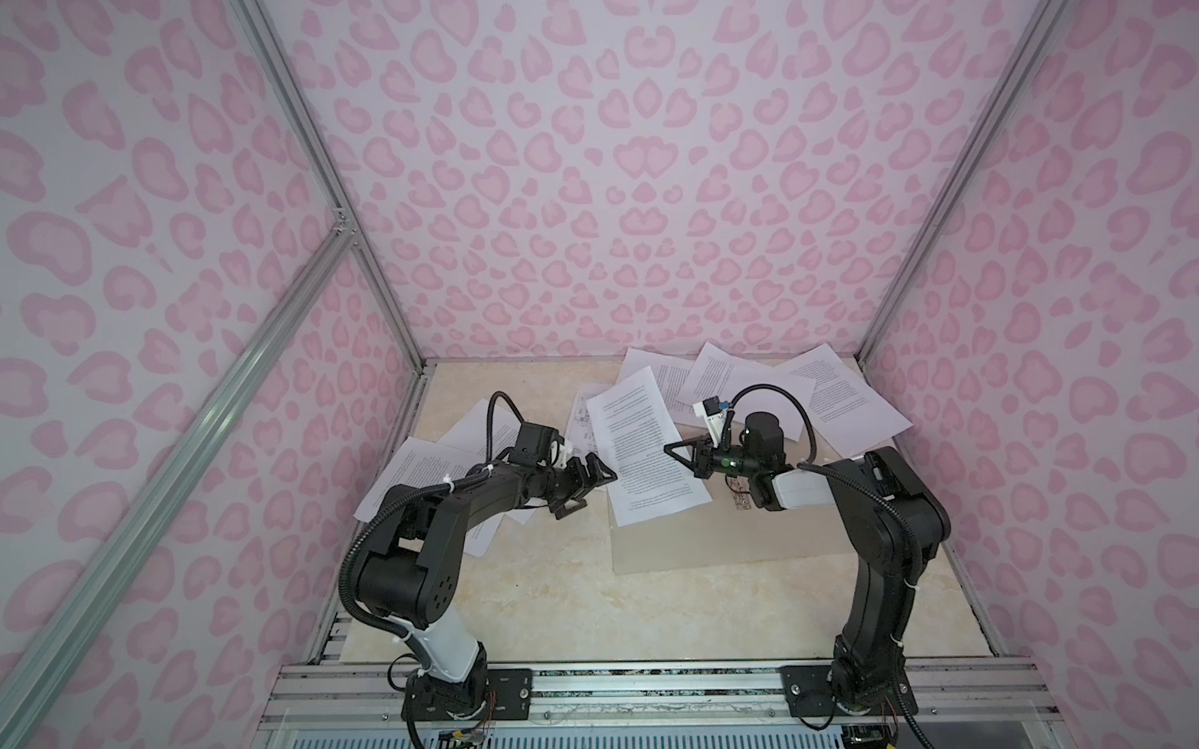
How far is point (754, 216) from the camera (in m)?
0.979
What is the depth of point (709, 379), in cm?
118.5
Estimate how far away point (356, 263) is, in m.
1.001
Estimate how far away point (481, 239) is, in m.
1.008
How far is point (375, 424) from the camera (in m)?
1.092
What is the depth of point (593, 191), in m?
0.938
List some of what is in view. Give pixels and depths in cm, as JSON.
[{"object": "text sheet", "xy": [850, 414], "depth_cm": 111.4}, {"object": "diagonal aluminium frame bar", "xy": [315, 267], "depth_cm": 84.2}]
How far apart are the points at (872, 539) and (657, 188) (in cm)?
73.8
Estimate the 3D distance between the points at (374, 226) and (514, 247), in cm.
28.9
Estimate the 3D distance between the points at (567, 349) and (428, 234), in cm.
43.0
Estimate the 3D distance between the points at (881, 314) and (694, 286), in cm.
47.2
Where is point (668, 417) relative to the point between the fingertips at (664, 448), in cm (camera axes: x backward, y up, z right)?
1.8, 6.2, 0.5
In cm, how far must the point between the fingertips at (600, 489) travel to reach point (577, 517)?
7.6
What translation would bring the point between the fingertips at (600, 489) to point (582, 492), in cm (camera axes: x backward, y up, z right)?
9.3, 1.4, -2.9
